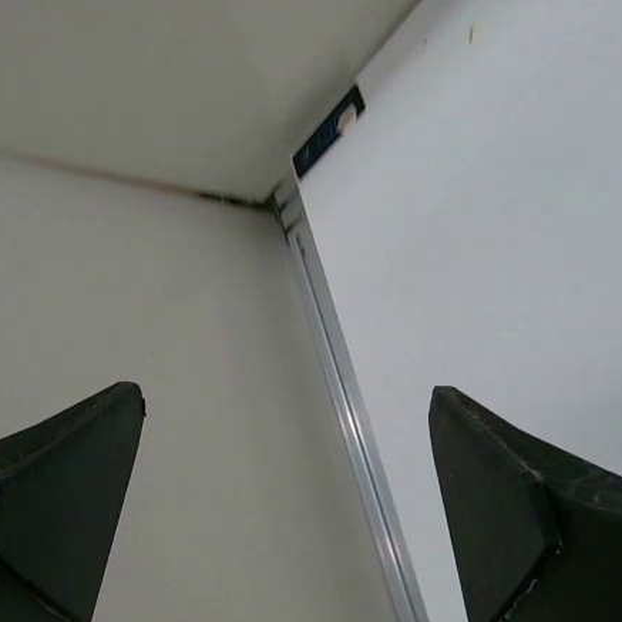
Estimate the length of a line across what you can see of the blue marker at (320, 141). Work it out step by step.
Real span ≈ 10.2 cm
Edges: (296, 170), (361, 94)
Span in the image = √((361 - 296)² + (170 - 94)²) = 100 px
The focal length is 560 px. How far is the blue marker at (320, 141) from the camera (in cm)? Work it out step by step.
Depth = focal length · real span / span in the image = 560 · 10.2 / 100 = 57.1 cm
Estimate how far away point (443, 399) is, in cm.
13.5
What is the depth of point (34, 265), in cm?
47.1
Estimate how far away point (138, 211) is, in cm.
56.0
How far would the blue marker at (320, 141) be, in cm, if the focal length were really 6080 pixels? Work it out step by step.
Depth = focal length · real span / span in the image = 6080 · 10.2 / 100 = 620.2 cm
